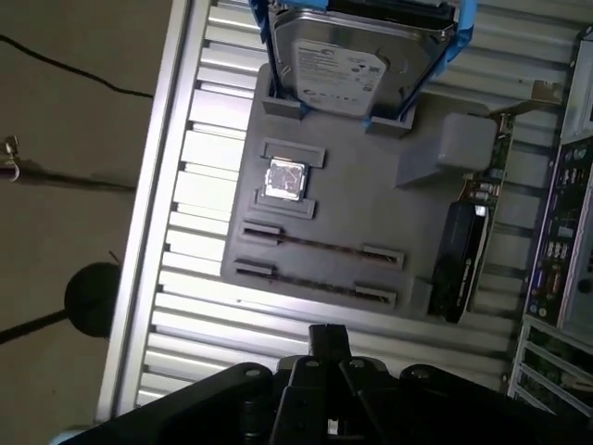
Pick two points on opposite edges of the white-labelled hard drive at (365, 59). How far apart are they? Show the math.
Real size ~ 10.7 cm
Endpoints: (274, 59), (437, 59)
Apparent size = 437 - 274 = 163 px
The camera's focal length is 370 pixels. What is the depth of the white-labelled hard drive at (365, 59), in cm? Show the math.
Distance = focal length * real size / apparent size = 370 * 10.7 / 163 = 24.3 cm
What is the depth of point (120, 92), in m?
1.148
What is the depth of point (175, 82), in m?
0.351
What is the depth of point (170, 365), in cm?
35.2
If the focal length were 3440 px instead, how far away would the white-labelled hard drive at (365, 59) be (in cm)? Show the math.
Distance = focal length * real size / apparent size = 3440 * 10.7 / 163 = 225.8 cm
